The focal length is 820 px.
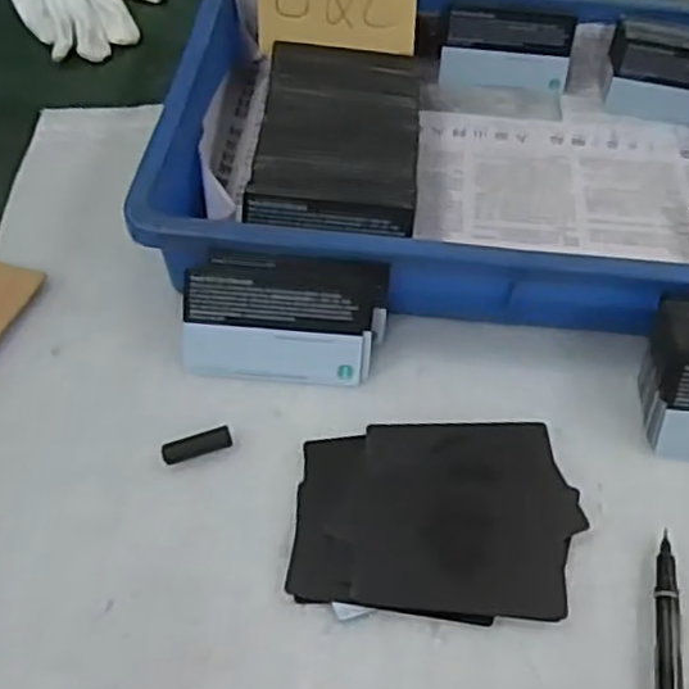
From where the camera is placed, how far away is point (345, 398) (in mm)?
392

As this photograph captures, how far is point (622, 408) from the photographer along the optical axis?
39.4 centimetres

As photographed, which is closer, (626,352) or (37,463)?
(37,463)

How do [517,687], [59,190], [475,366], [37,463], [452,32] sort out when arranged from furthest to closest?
[452,32], [59,190], [475,366], [37,463], [517,687]

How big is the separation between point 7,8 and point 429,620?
0.514 metres

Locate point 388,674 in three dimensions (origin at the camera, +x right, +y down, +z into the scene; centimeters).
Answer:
(1.7, 12.6, 32.1)

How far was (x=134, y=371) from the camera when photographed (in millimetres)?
394

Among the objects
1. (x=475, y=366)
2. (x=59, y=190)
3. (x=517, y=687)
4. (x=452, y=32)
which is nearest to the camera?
(x=517, y=687)

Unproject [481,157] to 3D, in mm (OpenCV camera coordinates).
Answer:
(85, -116, 496)

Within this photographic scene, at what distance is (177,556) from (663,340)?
23.6 centimetres

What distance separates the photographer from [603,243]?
0.457 m

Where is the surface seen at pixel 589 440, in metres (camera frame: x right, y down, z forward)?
(0.116, 0.045, 0.383)

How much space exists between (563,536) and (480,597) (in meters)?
0.046

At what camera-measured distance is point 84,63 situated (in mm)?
552

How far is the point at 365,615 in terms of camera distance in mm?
334

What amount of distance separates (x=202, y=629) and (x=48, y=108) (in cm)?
35.1

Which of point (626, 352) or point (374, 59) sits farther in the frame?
point (374, 59)

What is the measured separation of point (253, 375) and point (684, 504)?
0.207m

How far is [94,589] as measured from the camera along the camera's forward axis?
336mm

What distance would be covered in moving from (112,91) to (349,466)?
0.319m

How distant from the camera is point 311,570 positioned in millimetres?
342

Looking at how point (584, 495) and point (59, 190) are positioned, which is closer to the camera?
point (584, 495)

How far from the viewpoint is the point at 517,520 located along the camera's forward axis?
355mm
